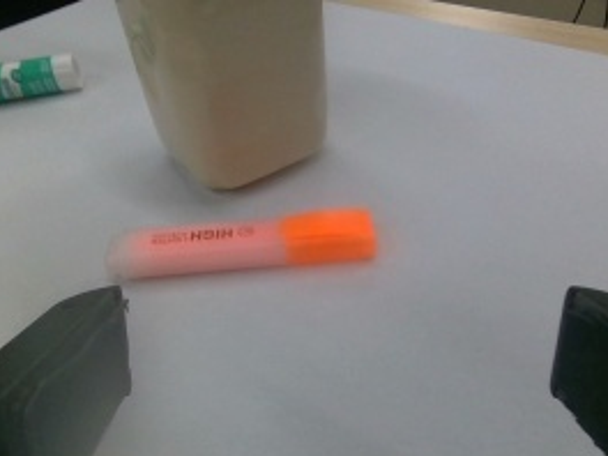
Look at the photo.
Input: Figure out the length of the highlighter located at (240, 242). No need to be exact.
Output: Around 12 cm, longest side.
